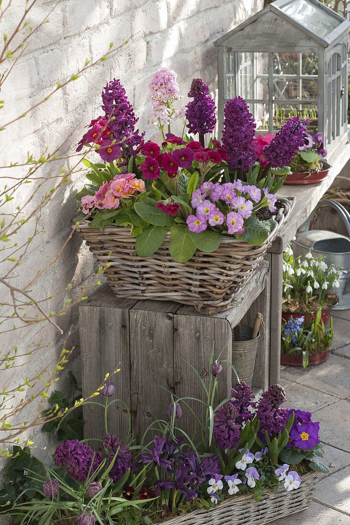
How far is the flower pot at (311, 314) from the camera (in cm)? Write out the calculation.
Edges: (282, 320), (330, 314)
True span ≈ 25.9 cm
Span in the image = √((330 - 282)² + (320 - 314)²) = 48 px
Focal length ≈ 650 px
Depth = focal length × true span / span in the image = 650 × 25.9 / 48 = 350.7 cm
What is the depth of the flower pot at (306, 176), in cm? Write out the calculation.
Edges: (284, 185), (331, 167)
True span ≈ 24.9 cm
Span in the image = √((331 - 284)² + (185 - 167)²) = 50 px
Depth = focal length × true span / span in the image = 650 × 24.9 / 50 = 323.7 cm
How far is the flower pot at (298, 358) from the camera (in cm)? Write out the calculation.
Edges: (280, 361), (328, 357)
True span ≈ 25.4 cm
Span in the image = √((328 - 280)² + (361 - 357)²) = 48 px
Depth = focal length × true span / span in the image = 650 × 25.4 / 48 = 344.0 cm
